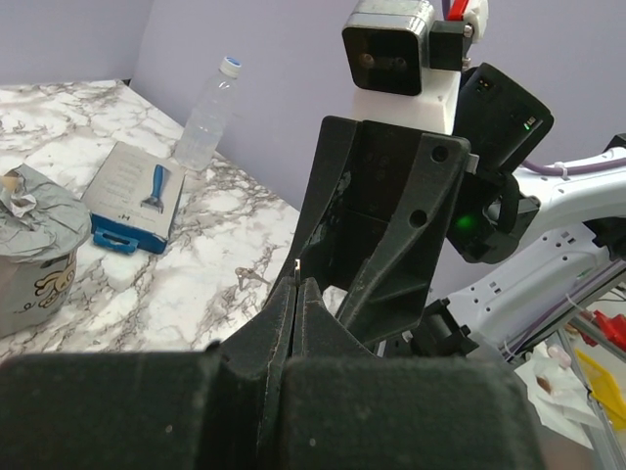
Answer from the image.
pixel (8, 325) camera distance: 33.8 cm
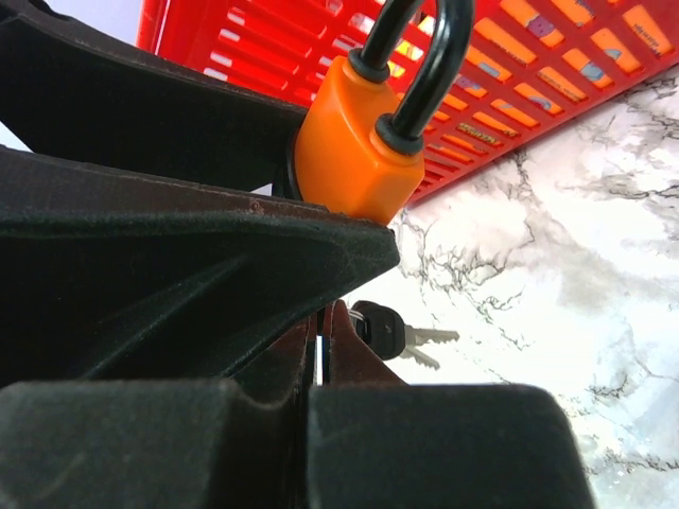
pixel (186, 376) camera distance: 9.2 cm
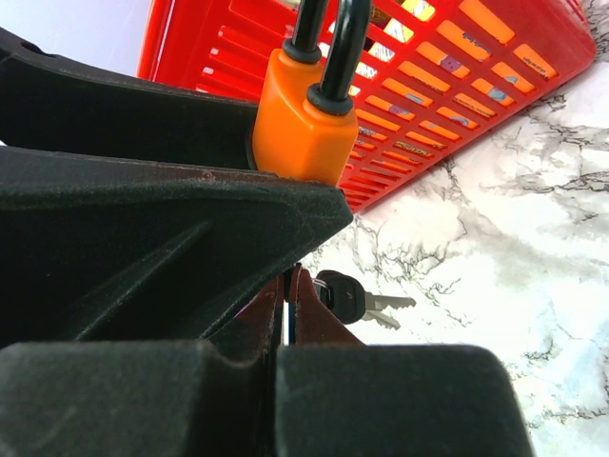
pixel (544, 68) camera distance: 22.4 cm
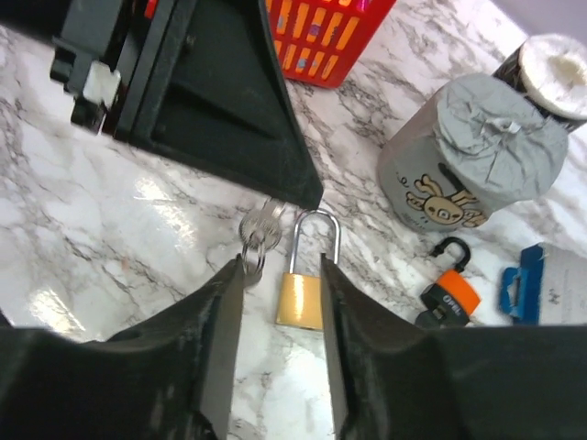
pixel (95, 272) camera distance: 30.1 cm
